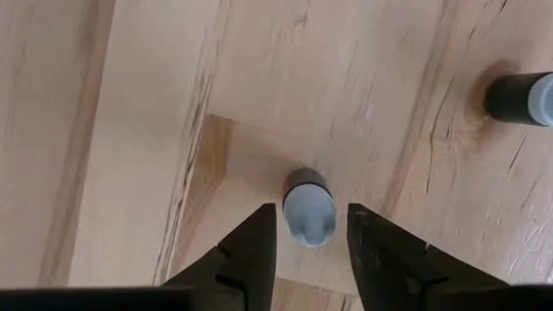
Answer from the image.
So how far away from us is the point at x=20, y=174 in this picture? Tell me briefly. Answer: 147 millimetres, roughly.
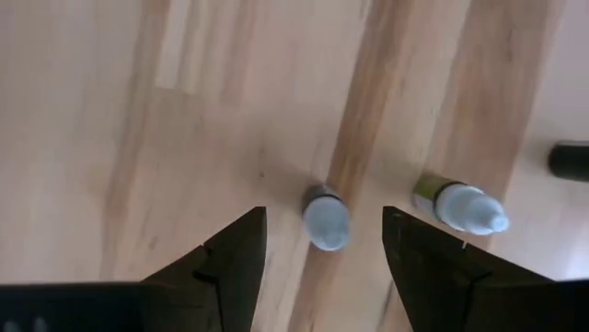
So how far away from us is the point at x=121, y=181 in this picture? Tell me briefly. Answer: 139 millimetres, roughly.
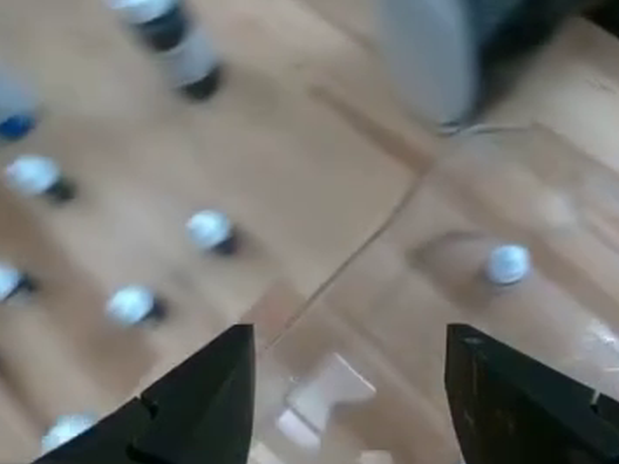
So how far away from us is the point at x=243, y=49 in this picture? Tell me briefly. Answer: 380 millimetres, roughly.
